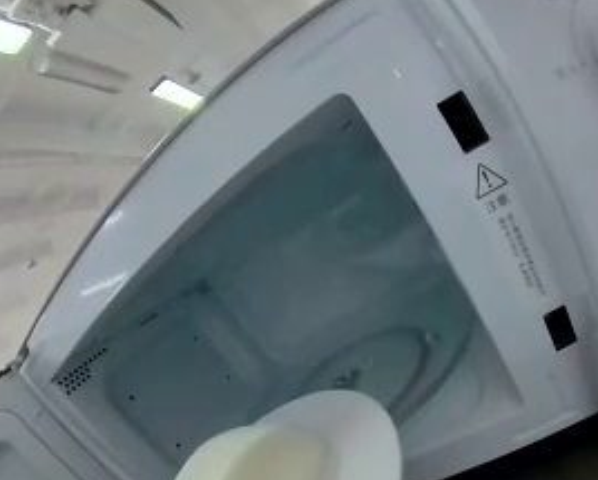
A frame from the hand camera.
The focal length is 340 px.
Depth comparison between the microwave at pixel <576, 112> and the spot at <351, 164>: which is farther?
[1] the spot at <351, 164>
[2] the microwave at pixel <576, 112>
[1]
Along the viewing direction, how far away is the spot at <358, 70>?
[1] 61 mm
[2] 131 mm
[2]
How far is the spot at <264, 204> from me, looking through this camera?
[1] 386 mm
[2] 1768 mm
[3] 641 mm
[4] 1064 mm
[1]
